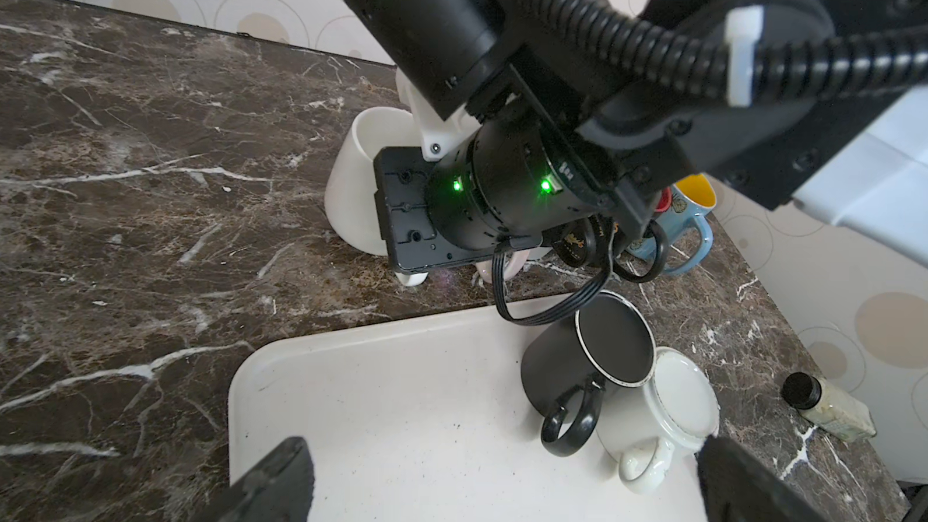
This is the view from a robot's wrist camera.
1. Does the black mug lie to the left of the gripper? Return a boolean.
False
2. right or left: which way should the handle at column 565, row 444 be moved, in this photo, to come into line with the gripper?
left
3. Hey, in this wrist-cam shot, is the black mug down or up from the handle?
up
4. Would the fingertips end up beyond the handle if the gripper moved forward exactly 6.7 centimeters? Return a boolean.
False
